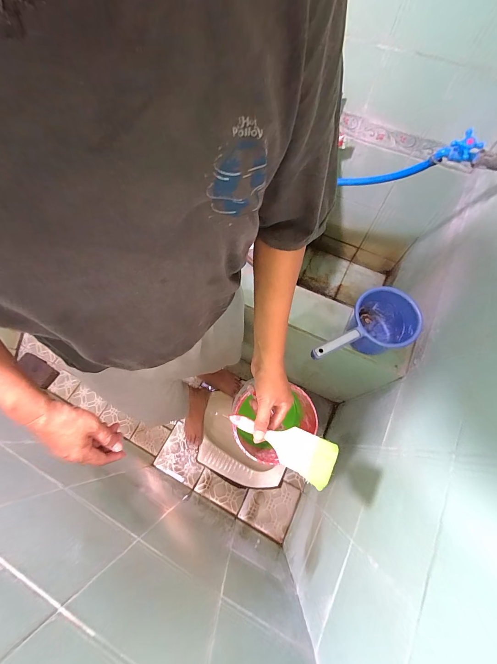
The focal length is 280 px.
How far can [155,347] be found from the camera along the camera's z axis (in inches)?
14.95

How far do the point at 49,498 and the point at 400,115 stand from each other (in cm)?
134.2

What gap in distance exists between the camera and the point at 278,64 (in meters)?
0.196

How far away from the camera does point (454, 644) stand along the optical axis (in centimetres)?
30.5

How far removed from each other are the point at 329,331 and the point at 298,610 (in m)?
0.676

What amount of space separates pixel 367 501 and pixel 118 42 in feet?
2.515

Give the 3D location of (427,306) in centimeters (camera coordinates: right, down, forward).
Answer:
(49.4, -7.1, 77.1)

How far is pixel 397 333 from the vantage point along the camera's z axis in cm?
66.3

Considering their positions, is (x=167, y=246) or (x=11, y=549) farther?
(x=11, y=549)

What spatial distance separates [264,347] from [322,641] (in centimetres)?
57.9

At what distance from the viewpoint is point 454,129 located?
0.780 m

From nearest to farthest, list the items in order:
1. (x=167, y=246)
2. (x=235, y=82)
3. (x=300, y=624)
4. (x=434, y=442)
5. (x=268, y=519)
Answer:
1. (x=235, y=82)
2. (x=167, y=246)
3. (x=434, y=442)
4. (x=300, y=624)
5. (x=268, y=519)

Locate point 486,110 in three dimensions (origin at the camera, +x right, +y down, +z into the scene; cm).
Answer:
(64.1, -59.5, 75.5)

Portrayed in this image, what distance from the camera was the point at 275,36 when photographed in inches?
7.24

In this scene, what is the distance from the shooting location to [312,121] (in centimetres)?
24.7

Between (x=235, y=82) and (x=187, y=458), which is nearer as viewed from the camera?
(x=235, y=82)

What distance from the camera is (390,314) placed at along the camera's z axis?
0.682m

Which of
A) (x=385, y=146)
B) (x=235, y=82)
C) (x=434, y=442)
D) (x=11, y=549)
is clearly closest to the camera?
(x=235, y=82)

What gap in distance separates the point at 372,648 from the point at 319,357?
43.4 cm

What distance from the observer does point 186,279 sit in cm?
29.5

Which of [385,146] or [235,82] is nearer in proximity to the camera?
[235,82]

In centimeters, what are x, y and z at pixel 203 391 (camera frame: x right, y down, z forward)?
(-20.8, 27.5, 128.7)

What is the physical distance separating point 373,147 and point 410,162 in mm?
144
